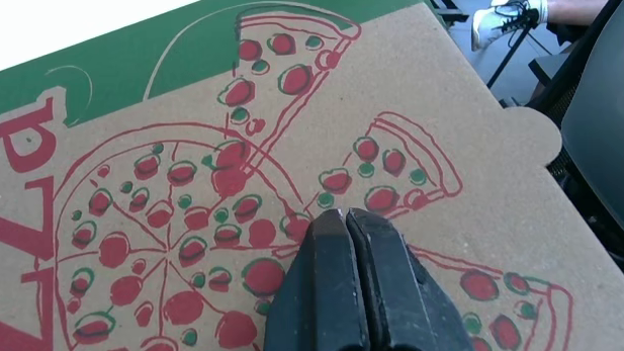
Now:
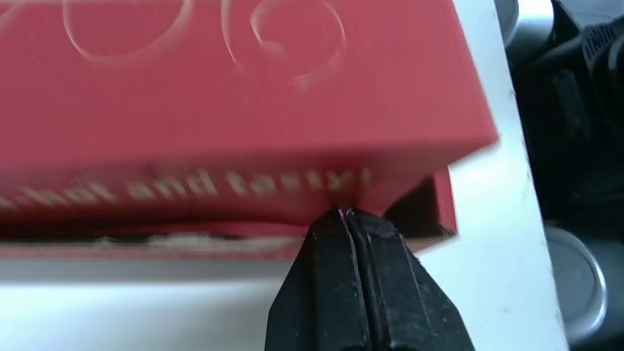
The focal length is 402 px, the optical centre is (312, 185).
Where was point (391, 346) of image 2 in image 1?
on the gripper
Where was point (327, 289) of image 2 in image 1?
on the gripper
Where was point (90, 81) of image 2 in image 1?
out of view
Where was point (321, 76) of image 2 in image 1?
out of view
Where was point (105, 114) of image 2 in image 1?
out of view
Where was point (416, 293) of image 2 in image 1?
on the gripper
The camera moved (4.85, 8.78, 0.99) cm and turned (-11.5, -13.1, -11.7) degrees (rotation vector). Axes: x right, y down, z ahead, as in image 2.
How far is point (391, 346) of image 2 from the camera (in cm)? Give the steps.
In image 1: it moves with the camera, so can't triangulate
Estimated depth: about 5.7 cm
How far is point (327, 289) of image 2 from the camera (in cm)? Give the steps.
In image 1: it moves with the camera, so can't triangulate
Estimated depth: about 6.4 cm
